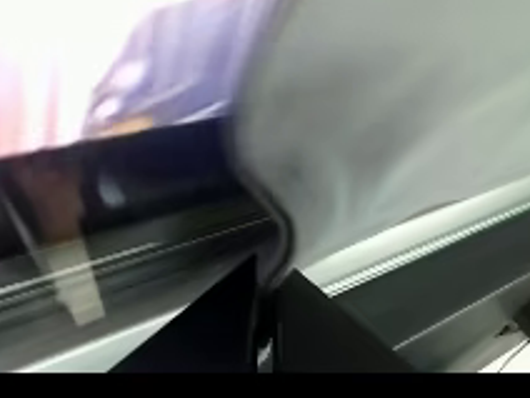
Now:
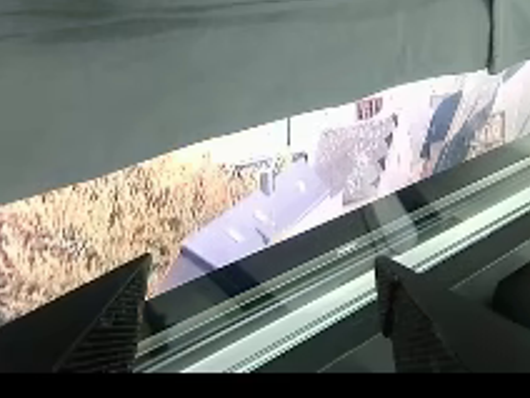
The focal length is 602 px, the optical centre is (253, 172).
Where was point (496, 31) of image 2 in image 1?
out of view
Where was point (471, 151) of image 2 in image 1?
out of view
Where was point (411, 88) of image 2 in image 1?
out of view
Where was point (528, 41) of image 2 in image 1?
out of view
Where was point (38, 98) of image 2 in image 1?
out of view
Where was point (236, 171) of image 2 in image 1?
out of view
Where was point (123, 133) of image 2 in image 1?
out of view
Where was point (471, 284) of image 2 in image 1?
out of view
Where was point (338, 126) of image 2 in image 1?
out of view
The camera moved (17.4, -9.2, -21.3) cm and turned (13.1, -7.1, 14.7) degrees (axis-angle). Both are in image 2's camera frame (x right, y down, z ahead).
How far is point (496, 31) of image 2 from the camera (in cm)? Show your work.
Same point in image 1: out of view, so can't triangulate
Depth by eye: about 48.1 cm
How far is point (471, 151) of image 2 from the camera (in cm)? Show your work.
Same point in image 1: out of view, so can't triangulate
Depth by eye: about 57.6 cm
